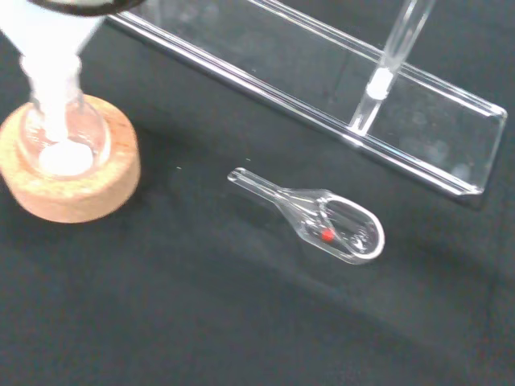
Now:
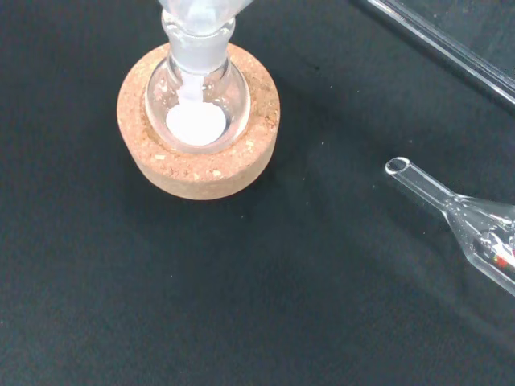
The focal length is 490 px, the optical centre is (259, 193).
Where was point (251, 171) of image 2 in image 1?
[117, 189]
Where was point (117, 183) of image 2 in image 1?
[0, 218]
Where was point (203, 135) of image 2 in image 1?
[72, 164]
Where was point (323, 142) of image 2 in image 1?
[179, 167]
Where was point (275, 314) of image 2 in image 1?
[150, 303]
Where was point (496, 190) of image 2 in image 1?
[318, 188]
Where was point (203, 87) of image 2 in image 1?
[66, 121]
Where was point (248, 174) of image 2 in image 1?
[115, 191]
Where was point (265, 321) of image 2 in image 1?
[142, 310]
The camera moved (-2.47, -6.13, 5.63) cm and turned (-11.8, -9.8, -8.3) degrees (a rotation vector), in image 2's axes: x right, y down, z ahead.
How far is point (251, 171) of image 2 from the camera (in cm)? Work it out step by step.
Same point in image 1: (117, 189)
Lens distortion: small
With the camera's turn undone = (117, 189) rotated by (11.8, 9.8, 8.3) degrees = (211, 74)
Parallax in y = 74 - 171 = -97 px
Pixels from centre = 74 - 193 = -119 px
Depth = (focal length × move down - pixels from centre × move ahead) / parallax = (490 × (-6.13) - (-119) × 5.63) / (-97) = (-3003.7 - (-669.97)) / (-97) = -2333.73 / (-97) = 24.1 cm
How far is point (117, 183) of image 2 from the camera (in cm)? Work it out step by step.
Same point in image 1: (0, 218)
Lens distortion: small
With the camera's turn undone = (0, 218) rotated by (11.8, 9.8, 8.3) degrees = (102, 88)
Parallax in y = 88 - 183 = -95 px
Pixels from centre = 88 - 193 = -105 px
Depth = (focal length × move down - pixels from centre × move ahead) / parallax = (490 × (-6.13) - (-105) × 5.63) / (-95) = (-3003.7 - (-591.15)) / (-95) = -2412.55 / (-95) = 25.4 cm
